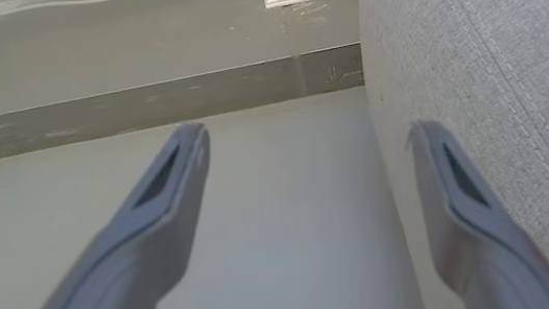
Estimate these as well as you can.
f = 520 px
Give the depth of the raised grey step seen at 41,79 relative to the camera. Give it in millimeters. About 713 millimeters
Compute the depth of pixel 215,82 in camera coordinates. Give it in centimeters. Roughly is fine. About 66 centimeters
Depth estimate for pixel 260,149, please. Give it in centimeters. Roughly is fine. About 65 centimeters
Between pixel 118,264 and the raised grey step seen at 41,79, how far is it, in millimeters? About 715 millimeters
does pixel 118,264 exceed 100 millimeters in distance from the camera No
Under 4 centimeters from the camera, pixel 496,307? No
